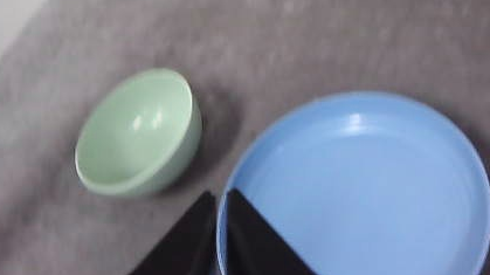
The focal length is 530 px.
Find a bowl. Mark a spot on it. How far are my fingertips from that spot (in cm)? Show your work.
Where the fingertips would meet: pixel (222, 208), depth ≈ 12.3 cm
Bowl: pixel (139, 131), depth ≈ 56.4 cm
Ahead = object depth - fingertip depth = 56.4 - 12.3 = 44.1 cm
Right of the fingertips ≈ -8.6 cm
Down from the fingertips ≈ 2.4 cm
Distance = sqrt(ahead^2 + right^2 + down^2) = sqrt(44.1^2 + (-8.6)^2 + 2.4^2) = 45.0 cm
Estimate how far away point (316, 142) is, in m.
0.444
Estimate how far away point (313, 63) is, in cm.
51.0
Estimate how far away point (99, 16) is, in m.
0.782
